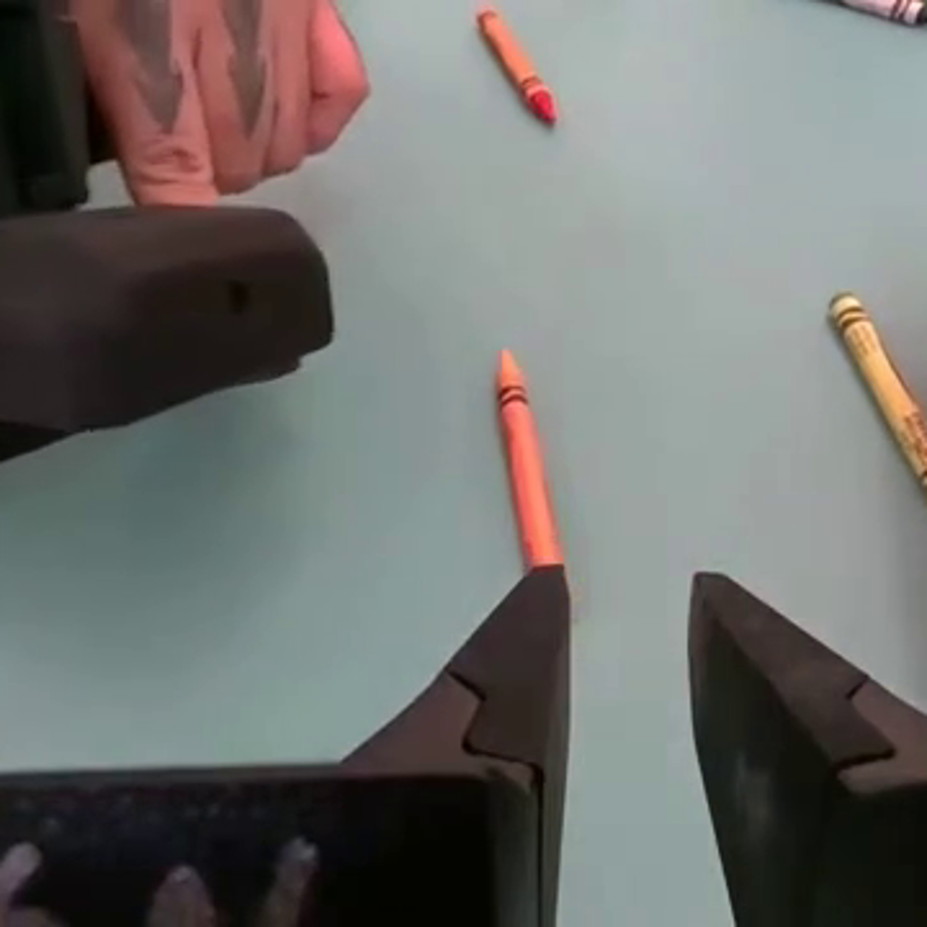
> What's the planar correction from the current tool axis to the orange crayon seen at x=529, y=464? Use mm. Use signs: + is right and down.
(-18, 23)
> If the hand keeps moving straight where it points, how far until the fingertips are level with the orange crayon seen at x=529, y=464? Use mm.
116
